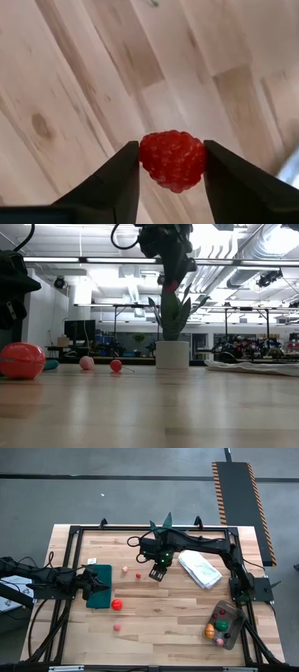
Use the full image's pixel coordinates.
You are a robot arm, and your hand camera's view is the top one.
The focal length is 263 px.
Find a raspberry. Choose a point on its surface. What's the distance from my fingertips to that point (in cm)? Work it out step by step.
Where the fingertips would meet: pixel (175, 151), depth ≈ 10.9 cm
Raspberry: pixel (172, 159), depth ≈ 9.6 cm
Ahead = object depth − fingertip depth = 9.6 − 10.9 = -1.3 cm
Right of the fingertips ≈ -0.2 cm
Down from the fingertips ≈ 0.1 cm
Distance = √(ahead² + right² + down²) = √((-1.3)² + (-0.2)² + 0.1²) = 1.3 cm
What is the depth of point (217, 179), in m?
0.084
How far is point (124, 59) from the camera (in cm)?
26.6
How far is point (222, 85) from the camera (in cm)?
26.5
